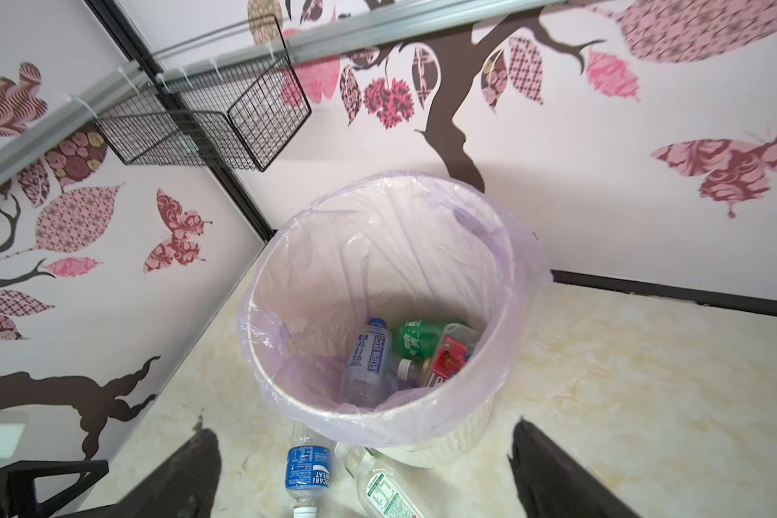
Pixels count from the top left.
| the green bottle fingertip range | 423 mm. |
